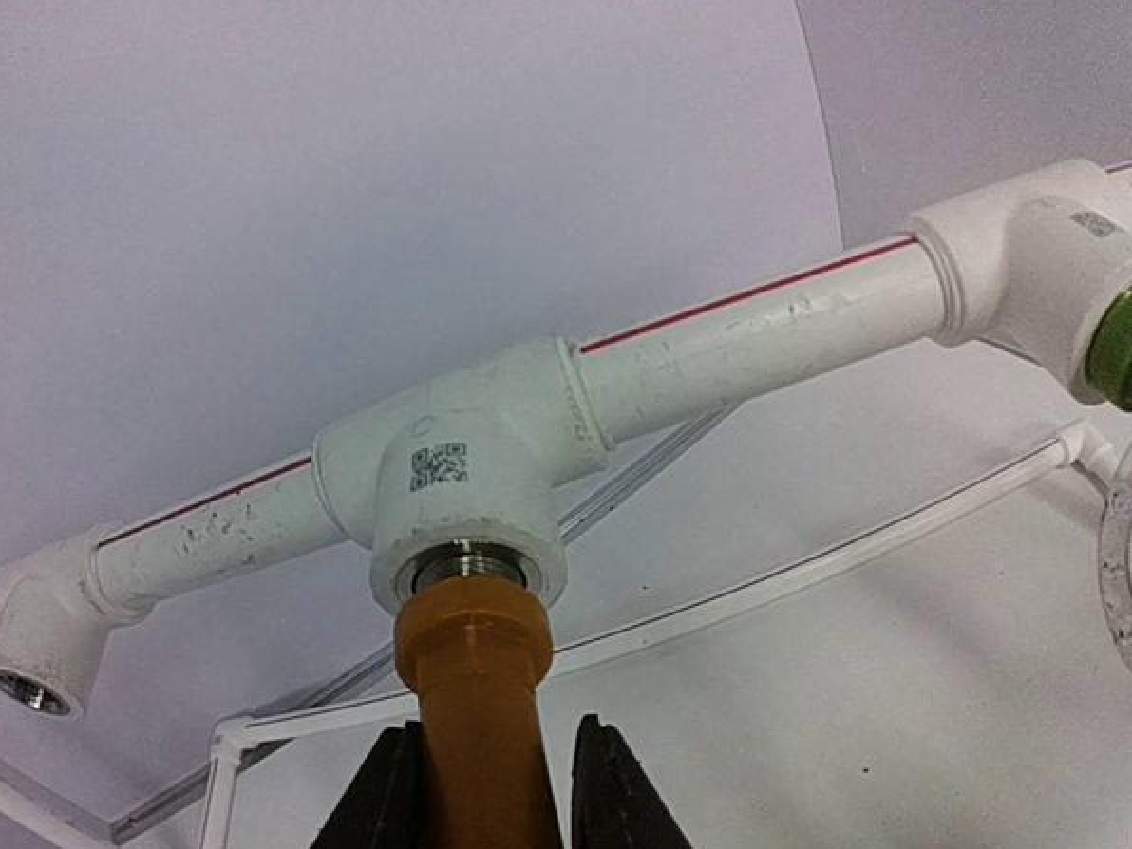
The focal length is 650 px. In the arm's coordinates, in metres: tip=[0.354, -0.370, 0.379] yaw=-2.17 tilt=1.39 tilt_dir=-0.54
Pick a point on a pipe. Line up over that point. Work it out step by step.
Pipe: pixel (734, 348)
Where the gripper would land: (510, 749)
Error right in the picture ~ 0.056 m
Error up in the picture ~ 0.069 m
Picture right, in the arm's axes = (cos(yaw), sin(yaw)) = (cos(-2.17), sin(-2.17)) = (-0.564, -0.826)
Picture up, in the arm's axes = (-sin(yaw), cos(yaw)) = (0.826, -0.564)
Move = error right * picture right + error up * picture up = 0.056 * (-0.564, -0.826) + 0.069 * (0.826, -0.564) = (0.025, -0.085) m
Goal = tip + move = (0.354, -0.370) + (0.025, -0.085) = (0.379, -0.455) m
Length of the move = sqrt(0.025**2 + (-0.085)**2) = 0.089 m
Lined up before moving (within 0.02 m)? 0.089 >= 0.02, so no
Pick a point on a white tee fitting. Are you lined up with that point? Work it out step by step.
White tee fitting: pixel (1028, 251)
Where the gripper would land: (510, 749)
Error right in the picture ~ 0.128 m
Error up in the picture ~ 0.063 m
Picture right, in the arm's axes = (cos(yaw), sin(yaw)) = (cos(-2.17), sin(-2.17)) = (-0.564, -0.826)
Picture up, in the arm's axes = (-sin(yaw), cos(yaw)) = (0.826, -0.564)
Move = error right * picture right + error up * picture up = 0.128 * (-0.564, -0.826) + 0.063 * (0.826, -0.564) = (-0.020, -0.141) m
Goal = tip + move = (0.354, -0.370) + (-0.020, -0.141) = (0.334, -0.511) m
Length of the move = sqrt((-0.020)**2 + (-0.141)**2) = 0.142 m
Lined up (within 0.02 m)? 0.142 >= 0.02, so no
